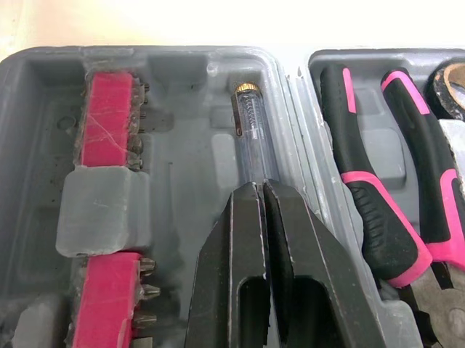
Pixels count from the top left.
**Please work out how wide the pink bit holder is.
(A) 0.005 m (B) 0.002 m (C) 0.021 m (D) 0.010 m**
C

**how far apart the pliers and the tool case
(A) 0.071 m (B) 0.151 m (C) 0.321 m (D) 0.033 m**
A

